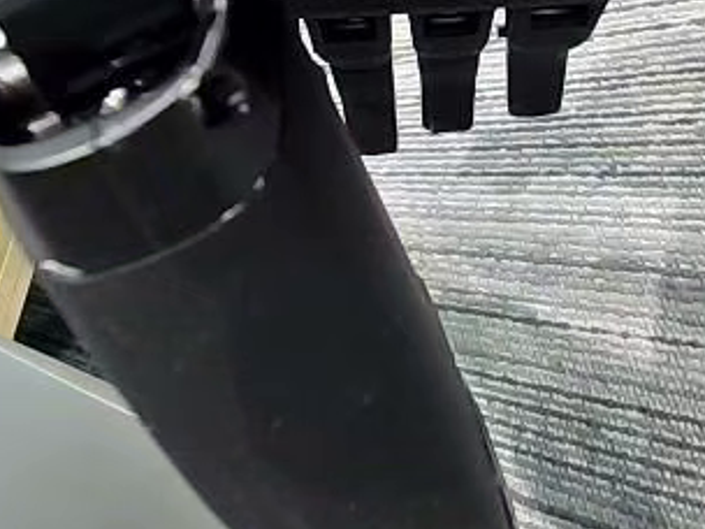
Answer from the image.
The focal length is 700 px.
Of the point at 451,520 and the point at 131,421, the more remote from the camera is the point at 131,421.
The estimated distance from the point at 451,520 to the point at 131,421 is 85 mm.
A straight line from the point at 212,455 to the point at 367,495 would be 20 mm long.
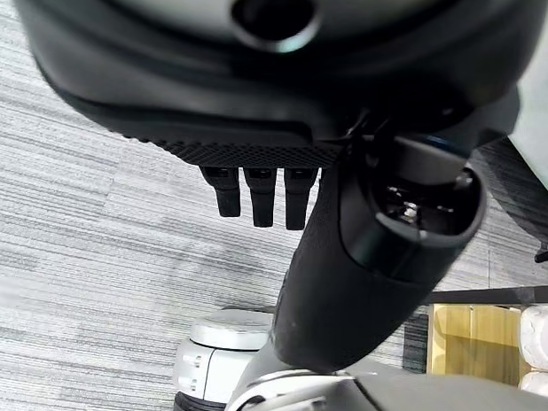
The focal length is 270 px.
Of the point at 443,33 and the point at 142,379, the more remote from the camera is the point at 142,379.
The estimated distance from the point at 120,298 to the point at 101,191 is 192 mm.
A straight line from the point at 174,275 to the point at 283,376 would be 427 mm long.
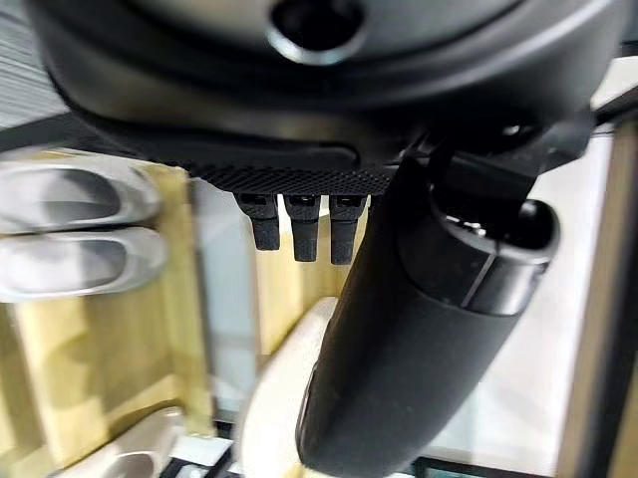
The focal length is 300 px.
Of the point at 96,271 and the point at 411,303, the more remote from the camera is the point at 96,271.
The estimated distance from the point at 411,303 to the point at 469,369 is 22 mm.
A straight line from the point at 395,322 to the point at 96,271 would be 541 mm long.
